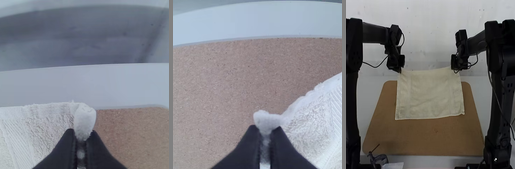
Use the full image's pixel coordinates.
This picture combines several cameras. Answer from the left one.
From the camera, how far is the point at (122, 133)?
Depth: 22.0 centimeters.
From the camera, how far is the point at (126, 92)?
Depth: 23.5 centimeters.
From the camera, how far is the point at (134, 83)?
Depth: 23.8 centimeters.
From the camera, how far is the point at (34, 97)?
Depth: 23.8 centimeters.
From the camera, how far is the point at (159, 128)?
Depth: 21.9 centimeters.
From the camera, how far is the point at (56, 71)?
Depth: 24.7 centimeters.
